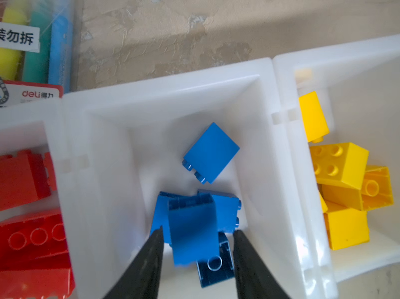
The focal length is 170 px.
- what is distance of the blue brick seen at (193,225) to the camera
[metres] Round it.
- It's about 0.11 m away.
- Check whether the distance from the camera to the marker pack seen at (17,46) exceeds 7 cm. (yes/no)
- yes
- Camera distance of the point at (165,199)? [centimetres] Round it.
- It's about 15 cm away.
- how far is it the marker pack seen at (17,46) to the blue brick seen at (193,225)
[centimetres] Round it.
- Roughly 20 cm.
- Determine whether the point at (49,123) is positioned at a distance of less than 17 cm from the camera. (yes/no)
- yes
